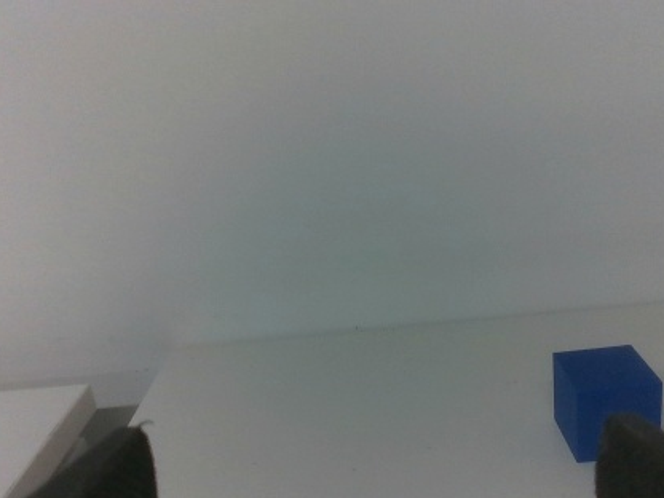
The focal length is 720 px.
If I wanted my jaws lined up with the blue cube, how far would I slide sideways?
right: 149 millimeters
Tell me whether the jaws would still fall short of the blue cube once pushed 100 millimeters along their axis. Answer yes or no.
yes
